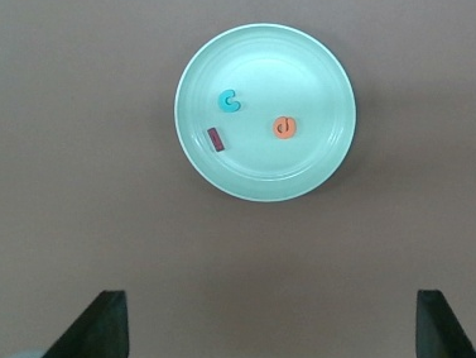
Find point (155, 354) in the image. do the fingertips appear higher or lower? Higher.
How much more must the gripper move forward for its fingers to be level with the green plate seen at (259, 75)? Approx. 389 mm.
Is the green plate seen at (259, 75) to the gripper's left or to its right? Left!
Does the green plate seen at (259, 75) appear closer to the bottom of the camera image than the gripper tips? No.
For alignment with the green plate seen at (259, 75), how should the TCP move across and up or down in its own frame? 40 mm left and 73 mm up.
